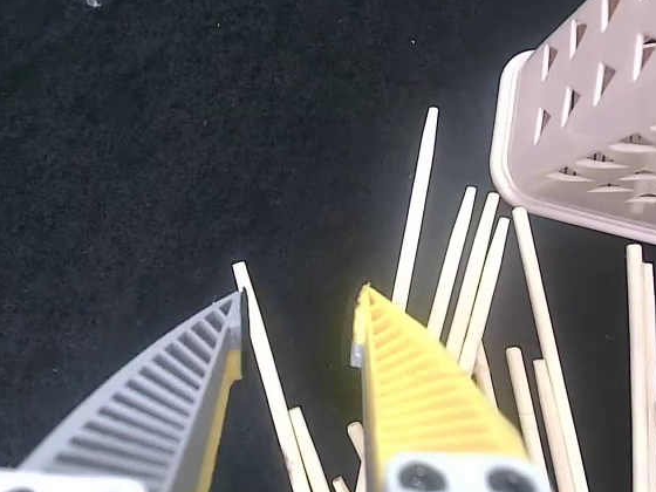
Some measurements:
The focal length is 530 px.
what is distance of the basket at [608, 134] to the camera
(Unit: m) Roughly is fine. Answer in JSON.
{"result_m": 0.16}

Distance of the spot at [265, 205] from the lens? (Unit: m) Roughly is fine. Answer in JSON.
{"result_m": 0.21}

distance from camera to the spot at [470, 97]? (Unit: m) Roughly is fine. Answer in JSON.
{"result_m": 0.23}

Report the depth value at the spot at [149, 66]. (Unit: m) Roughly is fine. Answer in JSON.
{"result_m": 0.21}

